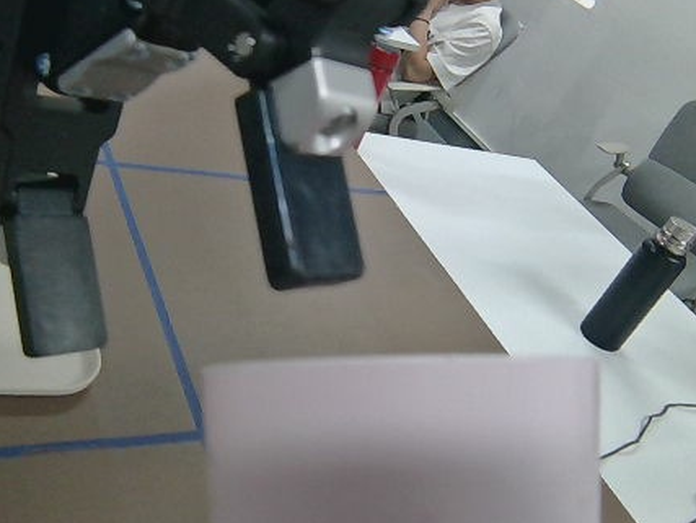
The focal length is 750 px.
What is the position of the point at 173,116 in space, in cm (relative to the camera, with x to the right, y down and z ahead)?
(-23.9, -19.9, 103.1)

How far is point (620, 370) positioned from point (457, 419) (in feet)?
3.688

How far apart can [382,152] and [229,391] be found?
1364 mm

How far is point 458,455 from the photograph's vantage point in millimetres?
117

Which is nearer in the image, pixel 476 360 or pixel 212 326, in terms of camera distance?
pixel 476 360

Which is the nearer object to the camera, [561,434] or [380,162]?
[561,434]

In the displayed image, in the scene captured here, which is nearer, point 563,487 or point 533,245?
point 563,487

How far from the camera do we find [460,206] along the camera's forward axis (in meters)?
1.407

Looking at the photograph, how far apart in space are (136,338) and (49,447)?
0.142 meters

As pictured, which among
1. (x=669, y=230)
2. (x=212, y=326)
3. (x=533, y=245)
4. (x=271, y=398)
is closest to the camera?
(x=271, y=398)

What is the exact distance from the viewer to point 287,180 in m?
0.201

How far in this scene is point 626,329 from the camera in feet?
3.833

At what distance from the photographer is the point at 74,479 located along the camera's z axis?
53.2 cm

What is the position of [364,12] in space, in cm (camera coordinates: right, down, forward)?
(0.4, -6.5, 19.6)

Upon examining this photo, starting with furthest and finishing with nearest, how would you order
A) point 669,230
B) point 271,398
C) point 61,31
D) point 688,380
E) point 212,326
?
point 688,380 > point 669,230 > point 212,326 > point 61,31 > point 271,398

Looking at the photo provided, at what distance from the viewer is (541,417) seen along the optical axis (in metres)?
0.119

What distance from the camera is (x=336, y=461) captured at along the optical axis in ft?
0.381

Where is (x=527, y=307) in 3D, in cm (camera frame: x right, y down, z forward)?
(28.5, 7.3, 120.1)

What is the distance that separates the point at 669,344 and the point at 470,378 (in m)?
1.289

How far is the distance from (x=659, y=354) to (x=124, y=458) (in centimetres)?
96.0

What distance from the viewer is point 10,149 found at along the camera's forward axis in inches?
9.89

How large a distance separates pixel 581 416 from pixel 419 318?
2.452ft

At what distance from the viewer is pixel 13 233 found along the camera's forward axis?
26.5 cm
